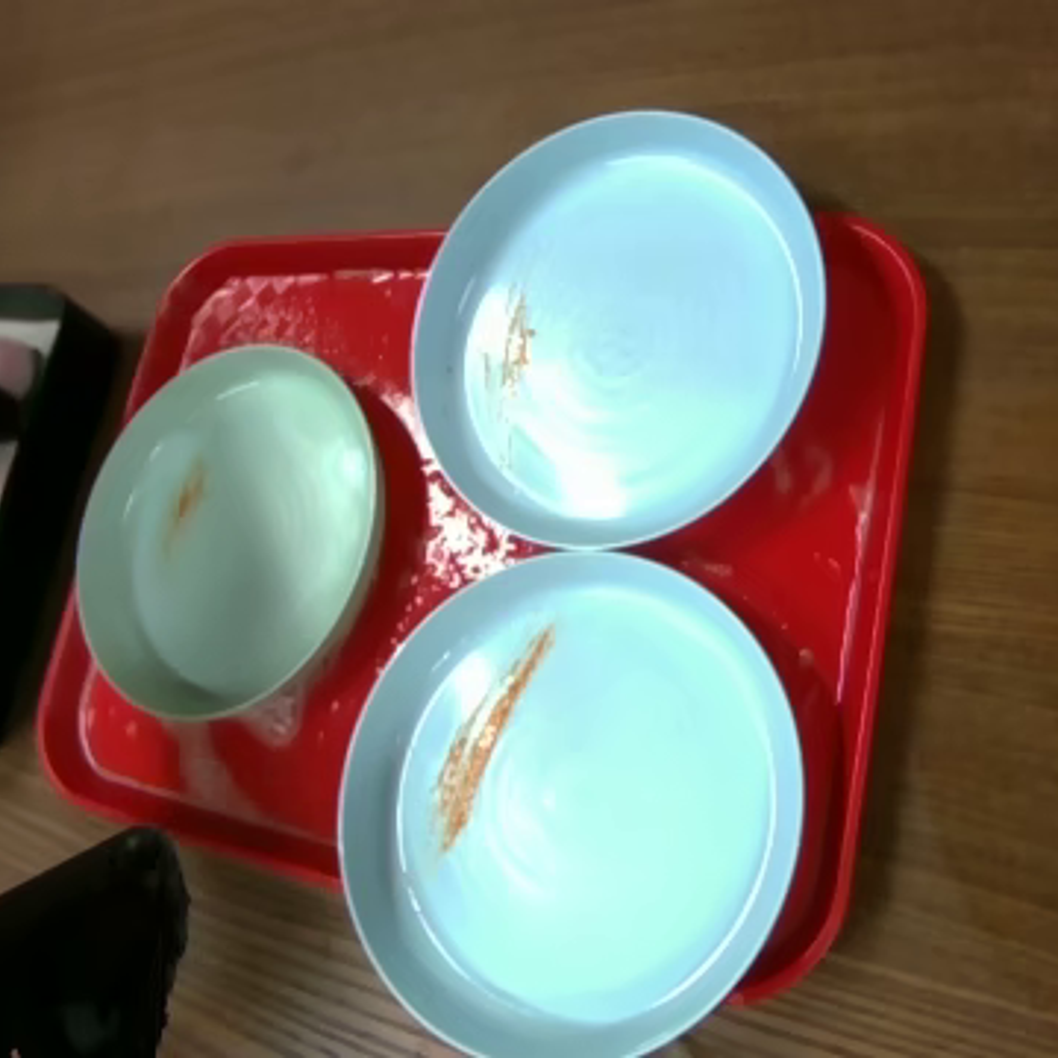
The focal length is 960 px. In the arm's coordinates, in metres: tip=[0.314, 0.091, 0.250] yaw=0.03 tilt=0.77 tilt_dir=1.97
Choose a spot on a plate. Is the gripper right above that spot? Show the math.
Plate: at (621, 321)
Going straight down, the gripper lands at: (897, 823)
Error right in the image: about -0.100 m
Error up in the image: about 0.205 m
Image right, in the arm's axes = (cos(yaw), sin(yaw)) = (cos(0.03), sin(0.03)) = (1.000, 0.030)
Image up, in the arm's axes = (-sin(yaw), cos(yaw)) = (-0.030, 1.000)
Move = error right * image right + error up * image up = -0.100 * (1.000, 0.030) + 0.205 * (-0.030, 1.000) = (-0.106, 0.202) m
Target = tip + move = (0.314, 0.091) + (-0.106, 0.202) = (0.208, 0.293) m
Distance to move = sqrt((-0.106)^2 + 0.202^2) = 0.228 m
Lined up (within 0.02 m)? 0.228 >= 0.02, so no
